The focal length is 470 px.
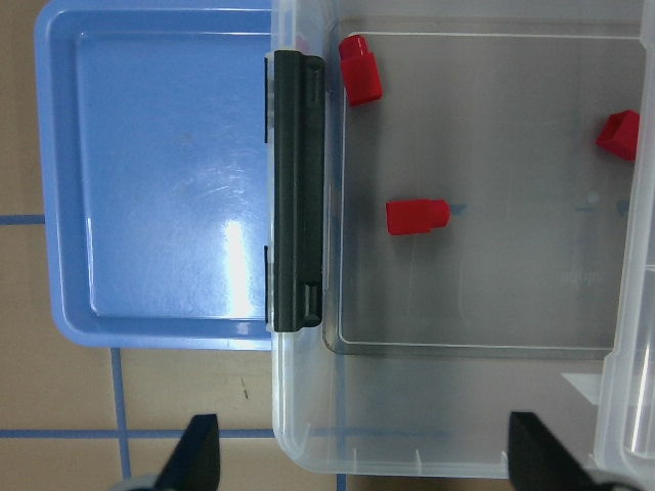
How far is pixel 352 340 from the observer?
492mm

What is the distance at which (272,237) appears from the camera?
12.14 inches

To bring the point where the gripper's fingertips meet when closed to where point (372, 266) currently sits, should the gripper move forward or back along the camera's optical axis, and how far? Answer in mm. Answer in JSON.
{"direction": "forward", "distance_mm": 320}

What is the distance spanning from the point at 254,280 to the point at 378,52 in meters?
0.256

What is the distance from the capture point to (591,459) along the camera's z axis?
1.088 ft

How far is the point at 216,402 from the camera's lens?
50.8cm

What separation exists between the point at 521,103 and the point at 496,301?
0.196 metres

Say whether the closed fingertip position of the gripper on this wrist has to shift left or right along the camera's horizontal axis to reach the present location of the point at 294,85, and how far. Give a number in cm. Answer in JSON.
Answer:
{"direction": "left", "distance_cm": 3.5}

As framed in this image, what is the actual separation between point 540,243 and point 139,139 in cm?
41.4

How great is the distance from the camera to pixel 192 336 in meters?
0.477

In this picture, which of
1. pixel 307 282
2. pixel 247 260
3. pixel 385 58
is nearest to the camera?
pixel 307 282

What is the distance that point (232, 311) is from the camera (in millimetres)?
493

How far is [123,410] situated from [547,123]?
0.529 meters

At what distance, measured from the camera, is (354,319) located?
19.23 inches

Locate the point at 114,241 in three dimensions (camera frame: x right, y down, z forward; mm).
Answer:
(-223, -3, 486)

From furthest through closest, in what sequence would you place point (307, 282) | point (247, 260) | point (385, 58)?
point (247, 260) > point (385, 58) > point (307, 282)

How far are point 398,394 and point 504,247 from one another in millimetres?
188

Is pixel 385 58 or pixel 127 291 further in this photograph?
pixel 127 291

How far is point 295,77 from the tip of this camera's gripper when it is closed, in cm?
21.2

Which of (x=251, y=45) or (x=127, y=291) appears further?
(x=127, y=291)

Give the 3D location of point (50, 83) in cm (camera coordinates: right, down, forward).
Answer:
(-26.5, -15.3, 44.5)

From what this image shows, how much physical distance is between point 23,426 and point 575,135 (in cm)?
65.5

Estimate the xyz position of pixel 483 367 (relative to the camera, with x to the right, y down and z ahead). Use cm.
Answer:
(15.8, 12.8, 49.2)

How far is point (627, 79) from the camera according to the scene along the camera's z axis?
450mm

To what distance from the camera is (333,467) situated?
0.326 metres

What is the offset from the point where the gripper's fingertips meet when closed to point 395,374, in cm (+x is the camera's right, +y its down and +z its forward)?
(5.5, 7.8, 33.5)
